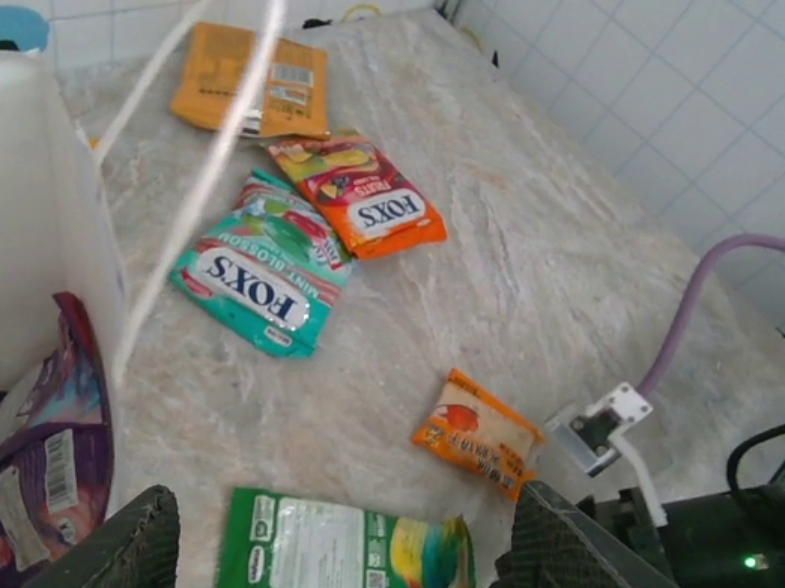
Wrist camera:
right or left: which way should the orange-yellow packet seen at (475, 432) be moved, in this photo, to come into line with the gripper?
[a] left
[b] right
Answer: a
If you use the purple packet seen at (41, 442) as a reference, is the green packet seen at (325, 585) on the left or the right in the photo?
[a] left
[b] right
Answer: b
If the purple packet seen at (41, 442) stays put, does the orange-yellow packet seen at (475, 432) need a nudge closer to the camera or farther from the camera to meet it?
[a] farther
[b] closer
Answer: b
